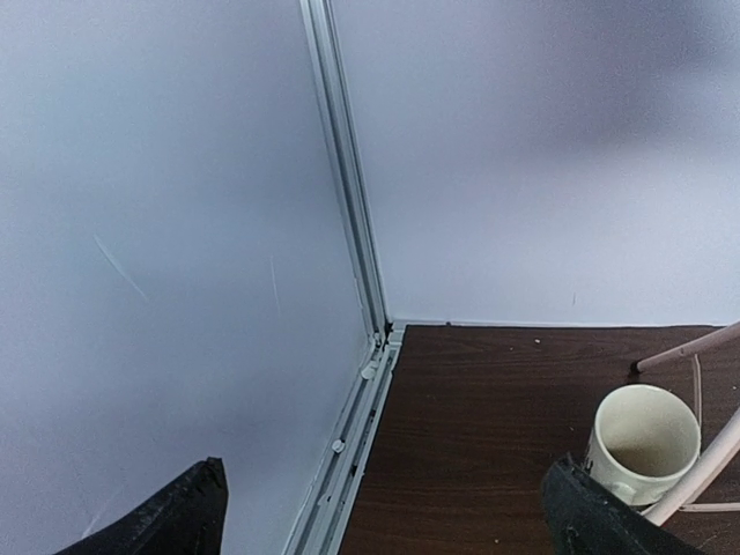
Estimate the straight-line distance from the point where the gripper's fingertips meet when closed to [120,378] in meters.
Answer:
0.187

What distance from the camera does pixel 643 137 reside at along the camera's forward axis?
1.273 feet

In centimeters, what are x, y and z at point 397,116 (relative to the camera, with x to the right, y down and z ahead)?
(2.1, -22.2, 46.7)

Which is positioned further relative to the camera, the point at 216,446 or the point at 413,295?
the point at 413,295

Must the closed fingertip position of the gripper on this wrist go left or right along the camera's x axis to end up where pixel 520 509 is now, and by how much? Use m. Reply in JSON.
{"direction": "right", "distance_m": 0.139}

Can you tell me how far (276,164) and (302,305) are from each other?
0.155 metres

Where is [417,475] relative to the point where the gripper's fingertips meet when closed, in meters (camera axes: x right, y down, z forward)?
(0.039, 0.150, 0.293)

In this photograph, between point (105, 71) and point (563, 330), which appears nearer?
point (105, 71)

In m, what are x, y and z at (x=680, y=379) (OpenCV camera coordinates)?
(0.405, 0.123, 0.409)

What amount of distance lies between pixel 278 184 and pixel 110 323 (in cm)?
22.8

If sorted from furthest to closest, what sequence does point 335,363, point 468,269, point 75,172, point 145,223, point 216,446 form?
point 468,269 > point 335,363 > point 216,446 > point 145,223 > point 75,172

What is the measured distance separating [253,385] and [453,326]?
341mm

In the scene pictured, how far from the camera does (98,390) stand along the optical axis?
177 millimetres

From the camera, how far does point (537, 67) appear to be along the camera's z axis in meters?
0.388

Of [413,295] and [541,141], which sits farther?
[413,295]

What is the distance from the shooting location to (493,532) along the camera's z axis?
316 millimetres

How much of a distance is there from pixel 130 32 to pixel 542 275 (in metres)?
0.550

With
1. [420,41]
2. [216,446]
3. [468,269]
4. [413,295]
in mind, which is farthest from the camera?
[413,295]

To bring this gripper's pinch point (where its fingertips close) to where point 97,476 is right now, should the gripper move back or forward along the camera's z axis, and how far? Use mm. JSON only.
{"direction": "forward", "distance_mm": 74}

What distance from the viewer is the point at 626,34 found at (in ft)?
1.082

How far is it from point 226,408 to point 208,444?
35 mm

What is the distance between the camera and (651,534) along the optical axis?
0.169 ft

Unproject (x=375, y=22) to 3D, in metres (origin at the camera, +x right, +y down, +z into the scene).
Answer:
(-0.007, -0.330, 0.406)

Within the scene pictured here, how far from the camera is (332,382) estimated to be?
495 mm

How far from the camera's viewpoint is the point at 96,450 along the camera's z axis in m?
0.170

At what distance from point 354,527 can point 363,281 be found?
0.354m

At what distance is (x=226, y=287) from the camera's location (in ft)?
0.979
